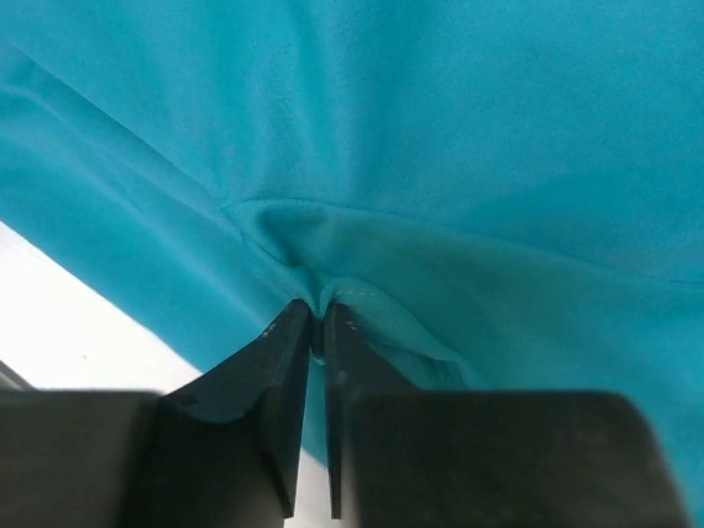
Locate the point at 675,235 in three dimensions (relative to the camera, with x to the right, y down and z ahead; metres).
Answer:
(0.084, -0.007, 0.126)

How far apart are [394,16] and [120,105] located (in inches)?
3.87

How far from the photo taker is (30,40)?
16.7 centimetres

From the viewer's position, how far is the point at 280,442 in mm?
93

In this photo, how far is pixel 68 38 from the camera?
0.534ft

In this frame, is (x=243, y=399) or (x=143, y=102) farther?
(x=143, y=102)

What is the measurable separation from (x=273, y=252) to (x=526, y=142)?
3.24 inches

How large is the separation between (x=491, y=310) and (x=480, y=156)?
0.046m

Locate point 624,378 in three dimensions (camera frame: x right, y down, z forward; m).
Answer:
(0.079, 0.033, 0.141)

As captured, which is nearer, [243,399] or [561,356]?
[243,399]

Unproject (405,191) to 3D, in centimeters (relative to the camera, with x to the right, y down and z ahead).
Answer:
(1.6, -2.1, 14.3)

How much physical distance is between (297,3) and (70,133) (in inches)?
3.91

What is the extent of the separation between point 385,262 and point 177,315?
0.276 ft

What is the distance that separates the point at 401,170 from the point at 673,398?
101 millimetres

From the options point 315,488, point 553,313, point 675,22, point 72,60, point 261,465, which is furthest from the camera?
point 315,488

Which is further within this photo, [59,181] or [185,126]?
[59,181]

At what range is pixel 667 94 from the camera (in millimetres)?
121

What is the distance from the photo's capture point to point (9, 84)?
0.579 feet

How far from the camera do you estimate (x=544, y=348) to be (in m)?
0.146

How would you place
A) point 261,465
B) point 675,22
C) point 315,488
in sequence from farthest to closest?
point 315,488, point 675,22, point 261,465

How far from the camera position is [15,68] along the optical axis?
0.175 meters

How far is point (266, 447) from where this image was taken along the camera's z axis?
76mm

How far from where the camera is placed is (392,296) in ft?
0.508
